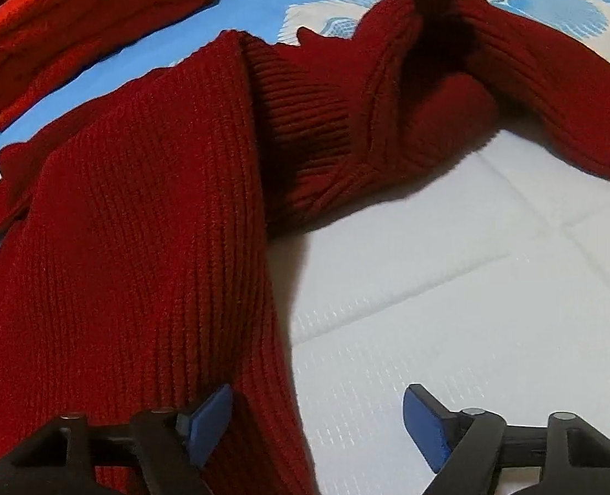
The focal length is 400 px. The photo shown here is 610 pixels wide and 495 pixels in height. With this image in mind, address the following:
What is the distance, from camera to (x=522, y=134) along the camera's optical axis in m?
0.25

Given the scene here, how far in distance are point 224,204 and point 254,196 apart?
15 mm

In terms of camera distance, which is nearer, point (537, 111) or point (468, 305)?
point (468, 305)

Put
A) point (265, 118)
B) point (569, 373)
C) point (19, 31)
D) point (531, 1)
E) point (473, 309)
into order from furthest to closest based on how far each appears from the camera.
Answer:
point (19, 31) → point (531, 1) → point (265, 118) → point (473, 309) → point (569, 373)

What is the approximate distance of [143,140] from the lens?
0.693ft

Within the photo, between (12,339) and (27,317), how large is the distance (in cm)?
2.0

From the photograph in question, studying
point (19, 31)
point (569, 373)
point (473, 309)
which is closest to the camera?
point (569, 373)

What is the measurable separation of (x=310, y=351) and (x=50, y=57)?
0.87 meters

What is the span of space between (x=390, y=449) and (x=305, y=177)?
0.484 feet

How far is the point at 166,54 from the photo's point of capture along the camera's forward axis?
58.9 centimetres

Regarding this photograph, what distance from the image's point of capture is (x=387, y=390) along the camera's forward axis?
0.17 metres

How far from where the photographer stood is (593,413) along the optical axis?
0.13 m

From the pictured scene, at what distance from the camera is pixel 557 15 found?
370 millimetres

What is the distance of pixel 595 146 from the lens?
20.3 cm

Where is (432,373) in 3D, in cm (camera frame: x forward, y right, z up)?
(16.6, 5.5, -5.4)

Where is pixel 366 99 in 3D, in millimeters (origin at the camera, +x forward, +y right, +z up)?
(211, 32, 80)

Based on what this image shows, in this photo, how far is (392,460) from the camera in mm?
147

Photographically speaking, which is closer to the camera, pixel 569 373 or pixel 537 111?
pixel 569 373

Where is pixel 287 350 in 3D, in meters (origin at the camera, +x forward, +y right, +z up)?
(0.196, -0.009, -0.050)

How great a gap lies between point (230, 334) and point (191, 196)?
0.07 meters

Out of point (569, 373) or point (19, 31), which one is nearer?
point (569, 373)

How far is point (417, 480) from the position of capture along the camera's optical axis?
0.14 m

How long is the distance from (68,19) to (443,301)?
853 mm
